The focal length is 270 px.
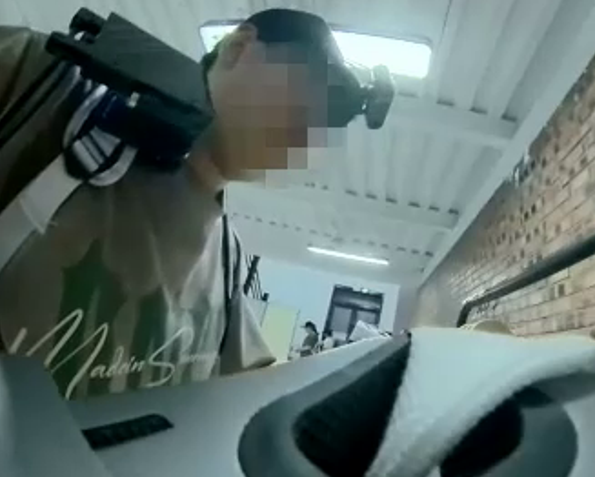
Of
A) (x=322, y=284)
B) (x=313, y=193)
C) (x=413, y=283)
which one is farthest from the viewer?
(x=322, y=284)

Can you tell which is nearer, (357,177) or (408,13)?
(408,13)

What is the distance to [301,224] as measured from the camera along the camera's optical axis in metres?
4.096

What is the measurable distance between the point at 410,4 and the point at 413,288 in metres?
3.661

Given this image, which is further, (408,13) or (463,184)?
(463,184)

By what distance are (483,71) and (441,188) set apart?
1.309 metres

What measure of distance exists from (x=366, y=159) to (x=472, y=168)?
36.90 inches

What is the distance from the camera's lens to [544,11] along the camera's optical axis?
2.206ft

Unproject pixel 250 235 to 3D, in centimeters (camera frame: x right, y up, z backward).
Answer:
(-73.0, 3.8, -453.4)

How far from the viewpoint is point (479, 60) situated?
1.095 meters

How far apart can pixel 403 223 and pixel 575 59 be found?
7.857ft

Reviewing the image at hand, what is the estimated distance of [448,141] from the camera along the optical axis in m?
1.730

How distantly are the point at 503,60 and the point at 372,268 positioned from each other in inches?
127.30

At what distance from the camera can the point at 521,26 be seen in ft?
2.643

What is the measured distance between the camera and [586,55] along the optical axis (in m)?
0.504

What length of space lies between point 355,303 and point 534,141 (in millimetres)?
4125

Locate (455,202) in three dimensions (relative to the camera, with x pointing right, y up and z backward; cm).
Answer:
(154.7, 33.6, -241.8)

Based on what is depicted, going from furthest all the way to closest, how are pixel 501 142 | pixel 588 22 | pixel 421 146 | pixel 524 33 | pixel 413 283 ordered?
pixel 413 283, pixel 421 146, pixel 501 142, pixel 524 33, pixel 588 22

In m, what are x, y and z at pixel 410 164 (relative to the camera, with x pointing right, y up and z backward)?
(0.935, 0.631, -2.169)

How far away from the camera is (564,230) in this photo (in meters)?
0.666

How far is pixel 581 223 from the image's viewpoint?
0.573 meters

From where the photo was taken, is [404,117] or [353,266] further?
[353,266]

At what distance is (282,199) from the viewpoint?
3489mm
